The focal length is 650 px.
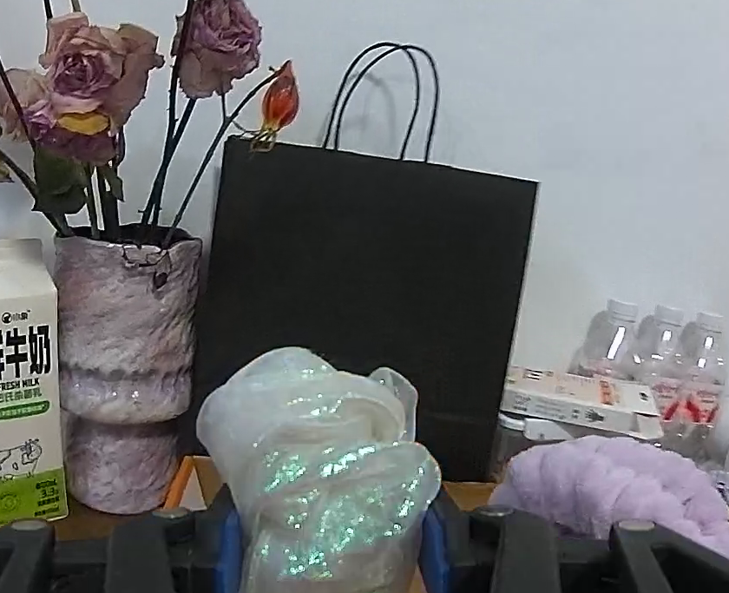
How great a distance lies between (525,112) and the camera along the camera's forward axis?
1.999 feet

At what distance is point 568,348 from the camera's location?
0.664 meters

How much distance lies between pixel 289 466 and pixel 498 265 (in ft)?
1.347

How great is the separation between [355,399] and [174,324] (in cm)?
38.5

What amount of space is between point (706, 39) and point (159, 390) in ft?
2.206

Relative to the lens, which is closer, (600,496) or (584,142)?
(600,496)

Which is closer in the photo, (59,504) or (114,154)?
(114,154)

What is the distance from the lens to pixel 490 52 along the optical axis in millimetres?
593

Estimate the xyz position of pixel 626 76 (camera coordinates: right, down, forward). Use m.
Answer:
(0.276, -0.232, 0.614)

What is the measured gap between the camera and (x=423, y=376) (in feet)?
1.718

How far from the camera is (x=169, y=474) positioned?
53.7cm

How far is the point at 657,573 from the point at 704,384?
661mm

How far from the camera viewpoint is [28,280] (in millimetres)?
446

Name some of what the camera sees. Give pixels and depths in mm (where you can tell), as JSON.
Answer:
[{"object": "black paper bag", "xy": [369, 303], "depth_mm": 512}, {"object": "milk carton", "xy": [13, 390], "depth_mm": 439}, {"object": "iridescent clear scrunchie", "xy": [317, 485]}, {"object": "purple scrunchie", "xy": [616, 490], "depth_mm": 183}]

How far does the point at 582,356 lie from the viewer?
66.2cm

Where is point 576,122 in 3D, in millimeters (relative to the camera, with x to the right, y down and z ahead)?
(216, -177, 618)

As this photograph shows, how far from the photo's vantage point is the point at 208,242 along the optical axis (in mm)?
585

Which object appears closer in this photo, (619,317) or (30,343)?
(30,343)
